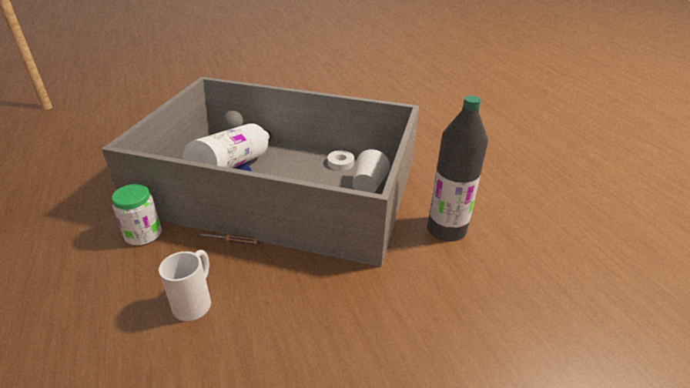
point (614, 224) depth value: 40.6 in.
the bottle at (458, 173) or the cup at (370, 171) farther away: The cup.
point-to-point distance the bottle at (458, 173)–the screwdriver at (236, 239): 18.6 in.
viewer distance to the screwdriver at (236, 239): 37.5 in.
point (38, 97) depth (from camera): 55.8 in.
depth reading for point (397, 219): 40.6 in.
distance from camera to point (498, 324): 31.7 in.
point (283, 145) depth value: 50.4 in.
